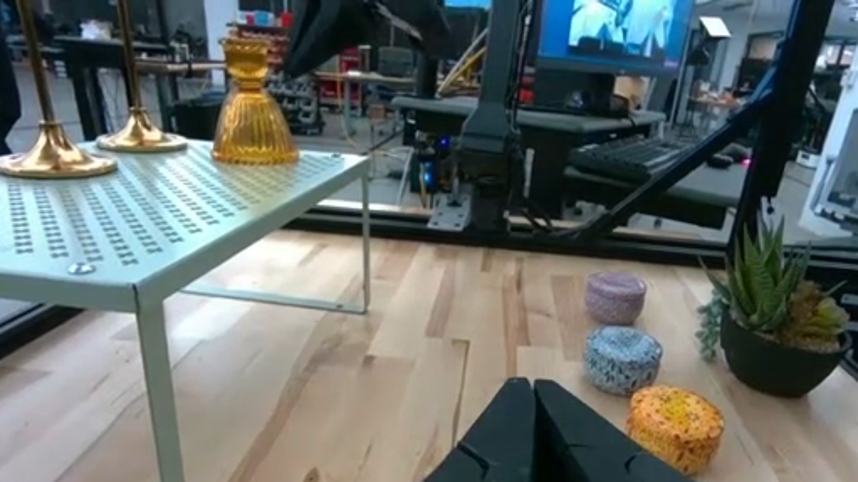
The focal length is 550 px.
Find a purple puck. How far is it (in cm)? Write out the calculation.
Pixel: (615, 288)
Edges: (586, 298), (643, 298)
Size in the image = 643 - 586 = 57 px
True size ~ 5.9 cm
Depth = focal length * true size / size in the image = 550 * 5.9 / 57 = 56.9 cm
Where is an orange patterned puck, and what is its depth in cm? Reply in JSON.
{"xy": [674, 420], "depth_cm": 36.2}
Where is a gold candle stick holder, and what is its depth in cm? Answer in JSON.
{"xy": [54, 160], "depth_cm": 37.4}
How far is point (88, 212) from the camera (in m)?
0.295
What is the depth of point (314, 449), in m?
0.376
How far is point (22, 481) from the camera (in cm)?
33.2
